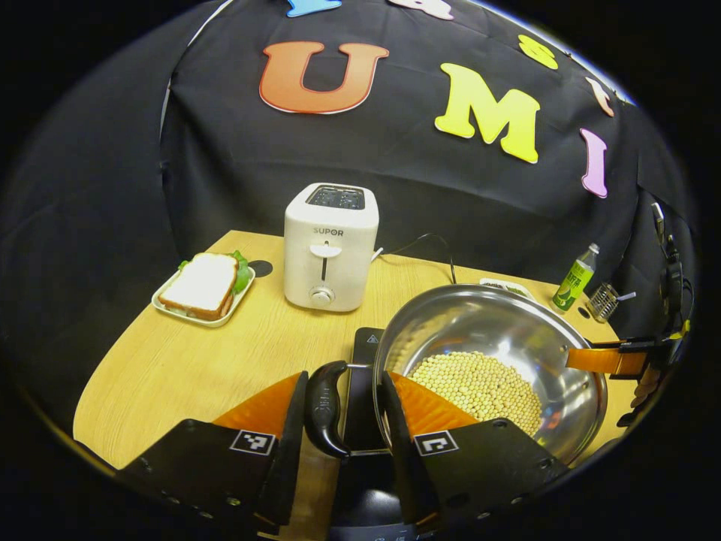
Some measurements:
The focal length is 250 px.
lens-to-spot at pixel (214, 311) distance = 10 inches.
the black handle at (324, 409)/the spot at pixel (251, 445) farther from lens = The black handle at (324, 409).
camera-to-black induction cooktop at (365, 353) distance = 9 inches.
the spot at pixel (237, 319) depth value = 11 inches.
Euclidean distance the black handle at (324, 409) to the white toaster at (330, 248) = 8 inches.
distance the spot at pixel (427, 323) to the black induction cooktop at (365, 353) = 3 inches.
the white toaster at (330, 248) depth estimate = 11 inches.
